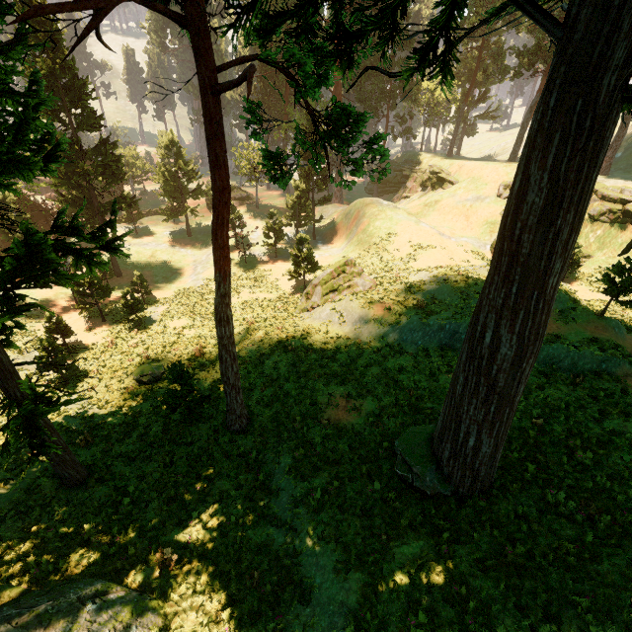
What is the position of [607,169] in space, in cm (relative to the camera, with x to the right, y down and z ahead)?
(3457, -1737, 3744)

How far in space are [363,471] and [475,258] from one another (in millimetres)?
29245

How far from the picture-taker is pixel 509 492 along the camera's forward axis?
32.6 feet

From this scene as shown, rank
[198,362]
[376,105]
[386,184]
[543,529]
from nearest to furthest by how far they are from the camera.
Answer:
[543,529], [198,362], [376,105], [386,184]

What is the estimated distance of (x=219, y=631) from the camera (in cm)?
760

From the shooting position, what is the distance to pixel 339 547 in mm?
8781

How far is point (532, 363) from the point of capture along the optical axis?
25.4 feet

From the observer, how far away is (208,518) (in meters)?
10.4

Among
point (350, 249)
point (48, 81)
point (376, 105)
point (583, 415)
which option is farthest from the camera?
point (376, 105)

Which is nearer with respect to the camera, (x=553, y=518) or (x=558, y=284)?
(x=558, y=284)

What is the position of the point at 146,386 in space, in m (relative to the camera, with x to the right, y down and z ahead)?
(-9.83, 4.10, 18.34)

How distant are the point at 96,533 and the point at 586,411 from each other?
56.8ft

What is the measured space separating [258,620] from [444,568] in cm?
481

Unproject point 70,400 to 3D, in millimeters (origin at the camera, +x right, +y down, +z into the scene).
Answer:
(-6692, 2302, 8617)

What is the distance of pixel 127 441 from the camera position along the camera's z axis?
46.2 feet

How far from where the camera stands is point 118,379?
19359mm

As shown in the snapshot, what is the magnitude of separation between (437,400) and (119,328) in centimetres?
2615

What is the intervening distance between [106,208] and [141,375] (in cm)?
2411

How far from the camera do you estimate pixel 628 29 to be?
15.3 ft

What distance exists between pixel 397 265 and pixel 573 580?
28.3m

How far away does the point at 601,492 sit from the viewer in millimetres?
9477

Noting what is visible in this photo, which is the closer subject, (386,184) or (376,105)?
(376,105)
